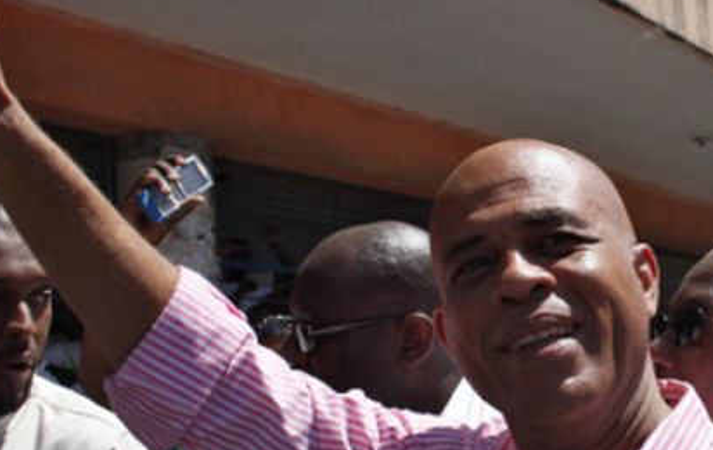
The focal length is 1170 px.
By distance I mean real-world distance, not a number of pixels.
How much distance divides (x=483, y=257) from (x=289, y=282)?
209 inches

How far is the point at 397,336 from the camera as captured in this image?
272cm

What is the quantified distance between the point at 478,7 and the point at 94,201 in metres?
4.49

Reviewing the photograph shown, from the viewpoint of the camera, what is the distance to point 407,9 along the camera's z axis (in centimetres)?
574

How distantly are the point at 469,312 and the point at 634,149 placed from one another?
293 inches

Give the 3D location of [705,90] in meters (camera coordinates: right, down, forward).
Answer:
(2.22, -0.86, 7.38)

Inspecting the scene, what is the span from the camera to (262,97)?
21.2 ft

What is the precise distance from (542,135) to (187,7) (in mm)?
3337

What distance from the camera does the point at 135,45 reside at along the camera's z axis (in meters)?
5.87

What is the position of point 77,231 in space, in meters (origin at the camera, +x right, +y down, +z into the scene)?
(-0.36, 0.01, 1.51)

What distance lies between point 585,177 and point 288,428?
1.74 ft

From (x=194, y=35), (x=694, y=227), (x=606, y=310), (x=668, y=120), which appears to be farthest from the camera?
(x=694, y=227)

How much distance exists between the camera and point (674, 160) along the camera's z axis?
358 inches

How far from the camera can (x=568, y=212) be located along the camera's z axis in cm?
152

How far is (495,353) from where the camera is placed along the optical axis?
1.49 meters

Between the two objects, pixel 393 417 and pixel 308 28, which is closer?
pixel 393 417

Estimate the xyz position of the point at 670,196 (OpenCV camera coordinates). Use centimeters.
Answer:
(279, -25, 1029)

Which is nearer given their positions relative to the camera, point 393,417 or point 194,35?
point 393,417

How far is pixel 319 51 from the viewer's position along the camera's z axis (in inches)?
245

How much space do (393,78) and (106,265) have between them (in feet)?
17.6

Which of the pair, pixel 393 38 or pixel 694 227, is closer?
pixel 393 38

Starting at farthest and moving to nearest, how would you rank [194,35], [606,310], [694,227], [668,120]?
[694,227]
[668,120]
[194,35]
[606,310]

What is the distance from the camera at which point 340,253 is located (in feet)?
9.37
